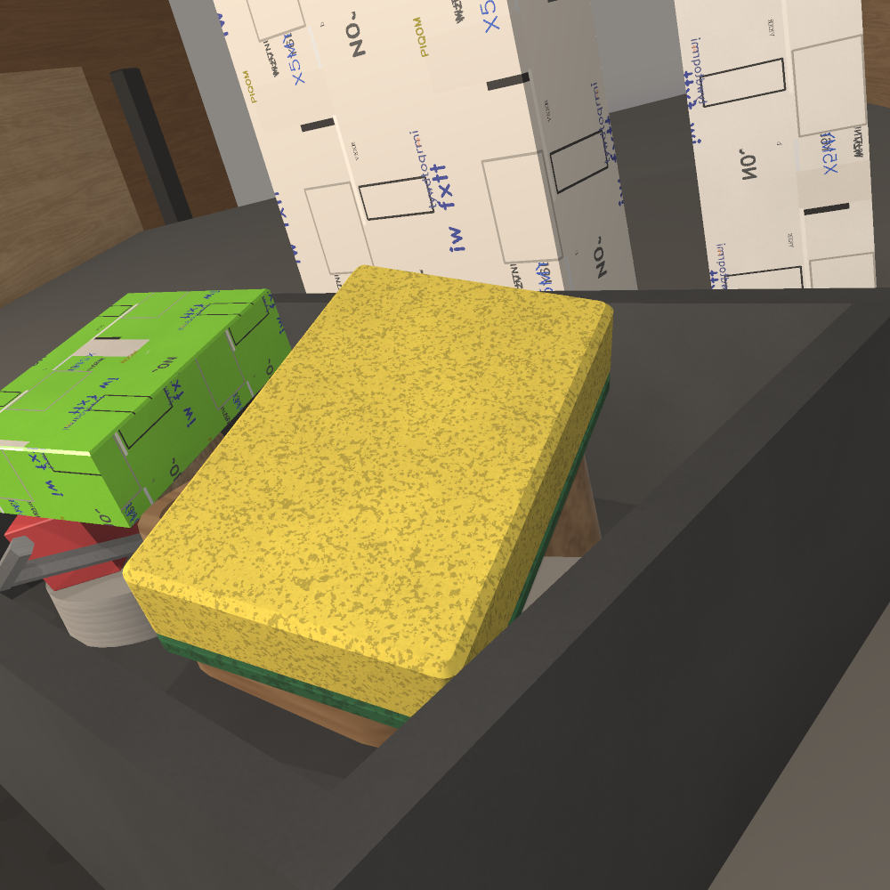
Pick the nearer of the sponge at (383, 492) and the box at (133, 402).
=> sponge
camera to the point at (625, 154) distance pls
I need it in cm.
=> 101.2
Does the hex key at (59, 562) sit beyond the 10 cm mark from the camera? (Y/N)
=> Y
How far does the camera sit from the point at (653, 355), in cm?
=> 26.9
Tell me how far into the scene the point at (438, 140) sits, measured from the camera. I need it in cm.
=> 37.7
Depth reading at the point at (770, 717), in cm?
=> 18.4
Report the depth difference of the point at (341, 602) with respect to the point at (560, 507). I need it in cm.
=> -4.4
